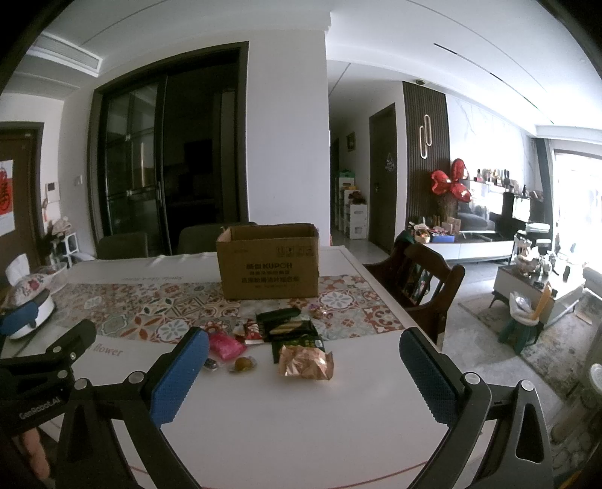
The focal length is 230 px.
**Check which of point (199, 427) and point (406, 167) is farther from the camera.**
Point (406, 167).

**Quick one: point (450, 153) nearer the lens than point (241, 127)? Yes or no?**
No.

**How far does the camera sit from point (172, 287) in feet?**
Roughly 2.0 ft.

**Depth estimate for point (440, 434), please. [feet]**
Roughly 0.6 ft.

